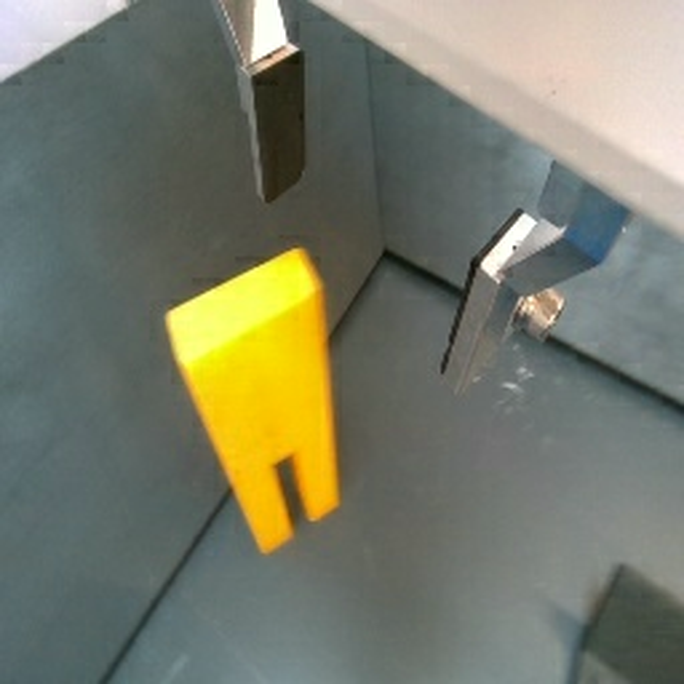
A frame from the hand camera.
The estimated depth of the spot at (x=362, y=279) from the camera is 35.1 cm.
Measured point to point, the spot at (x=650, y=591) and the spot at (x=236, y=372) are 21.4 cm apart.
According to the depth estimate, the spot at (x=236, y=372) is 15.5 cm from the camera.
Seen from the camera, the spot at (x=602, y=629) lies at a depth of 21.4 cm.
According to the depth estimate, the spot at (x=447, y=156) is 34.1 cm from the camera.
